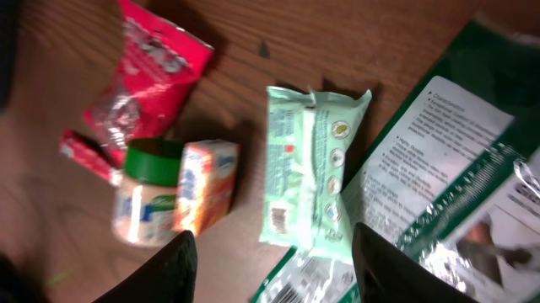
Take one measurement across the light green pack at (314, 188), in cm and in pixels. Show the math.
Real span ≈ 12.6 cm
Edges: (311, 254), (319, 92)
Span in pixels = √((319 - 311)² + (254 - 92)²) = 162 px
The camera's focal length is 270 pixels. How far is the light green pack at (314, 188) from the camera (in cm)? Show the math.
Distance = focal length · real span / span in pixels = 270 · 12.6 / 162 = 21.0 cm
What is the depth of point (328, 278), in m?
0.215
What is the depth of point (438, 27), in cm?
18.3
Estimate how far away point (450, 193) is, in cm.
17.7
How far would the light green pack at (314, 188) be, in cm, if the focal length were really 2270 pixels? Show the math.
Distance = focal length · real span / span in pixels = 2270 · 12.6 / 162 = 176.6 cm
